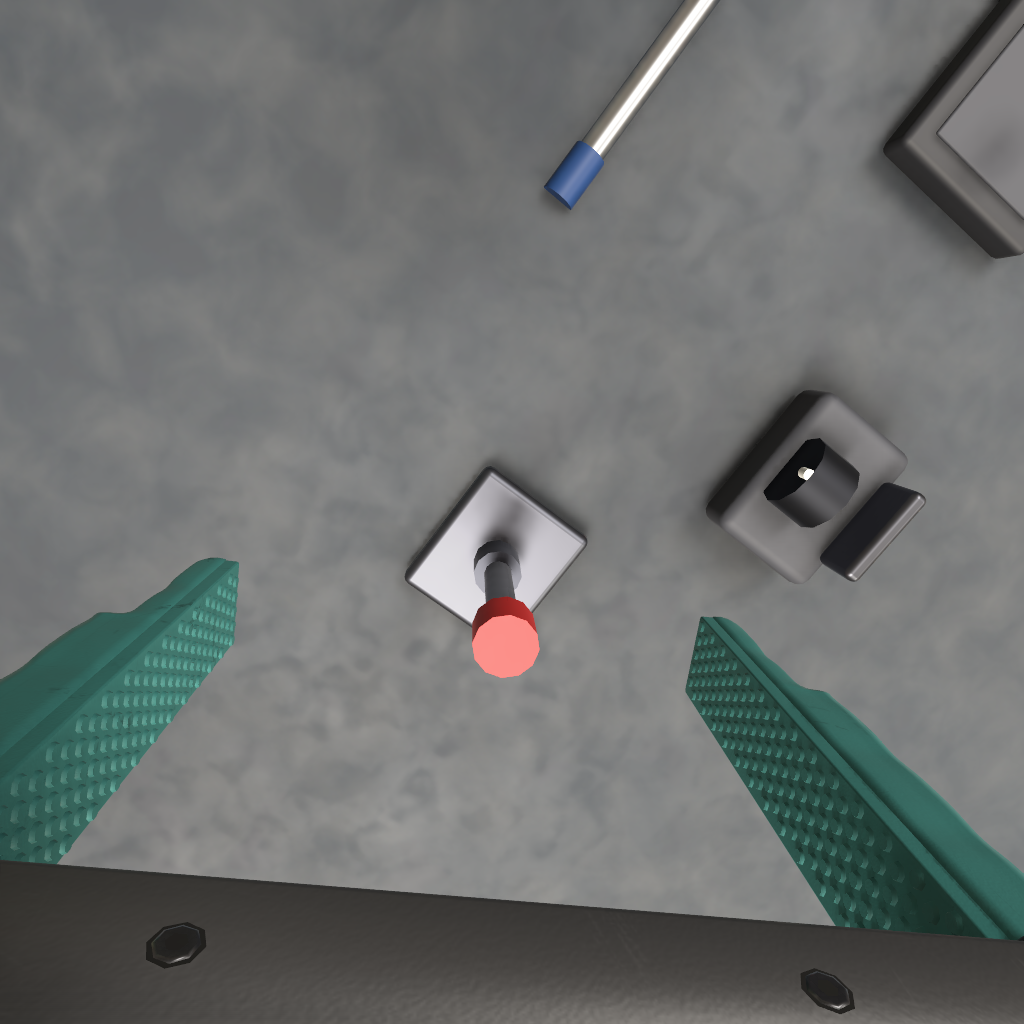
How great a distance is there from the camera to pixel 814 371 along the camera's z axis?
0.446m

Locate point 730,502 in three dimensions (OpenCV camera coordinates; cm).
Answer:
(12.9, -0.6, 42.8)

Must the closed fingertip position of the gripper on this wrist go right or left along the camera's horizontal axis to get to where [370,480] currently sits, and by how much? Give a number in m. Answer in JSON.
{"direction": "left", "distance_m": 0.075}

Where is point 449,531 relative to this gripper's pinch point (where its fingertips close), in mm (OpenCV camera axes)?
(-26, -21, 236)

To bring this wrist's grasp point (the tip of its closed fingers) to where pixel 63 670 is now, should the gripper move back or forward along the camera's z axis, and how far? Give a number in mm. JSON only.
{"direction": "back", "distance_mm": 80}

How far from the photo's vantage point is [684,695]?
49.1 centimetres

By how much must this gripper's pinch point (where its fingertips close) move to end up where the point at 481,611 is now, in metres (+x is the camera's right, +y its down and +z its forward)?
(-0.002, 0.013, 0.130)

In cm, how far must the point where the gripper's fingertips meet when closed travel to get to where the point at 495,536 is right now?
23.9

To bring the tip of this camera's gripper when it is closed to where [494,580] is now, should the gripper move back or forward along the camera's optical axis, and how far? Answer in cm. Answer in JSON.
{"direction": "forward", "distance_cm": 18.3}

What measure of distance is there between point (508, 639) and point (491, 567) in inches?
3.78

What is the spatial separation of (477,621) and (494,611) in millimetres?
10

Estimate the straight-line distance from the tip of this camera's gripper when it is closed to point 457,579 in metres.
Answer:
0.244

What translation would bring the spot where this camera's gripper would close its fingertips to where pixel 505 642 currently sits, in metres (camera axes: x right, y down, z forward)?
(0.009, 0.025, 0.116)

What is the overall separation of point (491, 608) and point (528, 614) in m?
0.018

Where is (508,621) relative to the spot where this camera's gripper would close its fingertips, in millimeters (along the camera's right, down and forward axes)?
(10, 15, 114)

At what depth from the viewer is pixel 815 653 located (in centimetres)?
48.9

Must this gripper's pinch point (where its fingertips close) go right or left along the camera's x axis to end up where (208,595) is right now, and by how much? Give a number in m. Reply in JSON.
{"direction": "left", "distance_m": 0.061}

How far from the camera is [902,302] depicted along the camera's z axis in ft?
1.443

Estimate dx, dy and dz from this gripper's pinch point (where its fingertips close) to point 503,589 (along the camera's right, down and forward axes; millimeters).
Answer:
(7, 7, 167)

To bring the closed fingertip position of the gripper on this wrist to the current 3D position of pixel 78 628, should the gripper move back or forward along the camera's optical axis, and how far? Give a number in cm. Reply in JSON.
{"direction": "back", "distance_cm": 6.3}
